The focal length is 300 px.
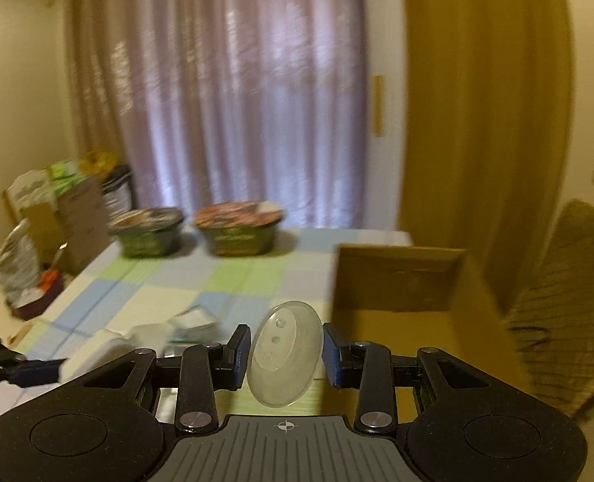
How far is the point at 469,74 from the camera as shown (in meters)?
0.557

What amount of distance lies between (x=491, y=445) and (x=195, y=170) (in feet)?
5.611

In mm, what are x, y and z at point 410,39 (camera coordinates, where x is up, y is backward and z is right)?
(451, -545, 255)

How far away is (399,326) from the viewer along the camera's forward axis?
478 millimetres

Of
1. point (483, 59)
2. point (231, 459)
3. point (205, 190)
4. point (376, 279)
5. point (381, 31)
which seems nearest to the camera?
point (231, 459)

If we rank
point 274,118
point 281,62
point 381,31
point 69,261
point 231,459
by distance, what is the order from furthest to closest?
point 274,118
point 281,62
point 69,261
point 381,31
point 231,459

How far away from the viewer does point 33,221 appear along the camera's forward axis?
0.979 m

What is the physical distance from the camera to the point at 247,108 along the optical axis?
57.56 inches

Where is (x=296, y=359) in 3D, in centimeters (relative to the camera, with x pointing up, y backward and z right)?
(-5.1, -12.5, 0.0)

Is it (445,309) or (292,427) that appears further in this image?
(445,309)

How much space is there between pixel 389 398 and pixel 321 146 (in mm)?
1543

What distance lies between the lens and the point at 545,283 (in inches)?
24.14

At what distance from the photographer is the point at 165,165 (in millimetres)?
1599

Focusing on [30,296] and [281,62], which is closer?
[30,296]

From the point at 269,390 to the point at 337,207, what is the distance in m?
1.586

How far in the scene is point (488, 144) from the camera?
0.627 metres

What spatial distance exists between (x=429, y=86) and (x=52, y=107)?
2149mm

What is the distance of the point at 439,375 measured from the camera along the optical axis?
2.85 inches

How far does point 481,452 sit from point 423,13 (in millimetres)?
766

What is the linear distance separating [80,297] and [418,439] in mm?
725

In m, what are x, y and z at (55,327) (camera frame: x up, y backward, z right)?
(-0.170, -0.468, -0.493)

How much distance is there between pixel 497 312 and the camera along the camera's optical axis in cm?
31.0
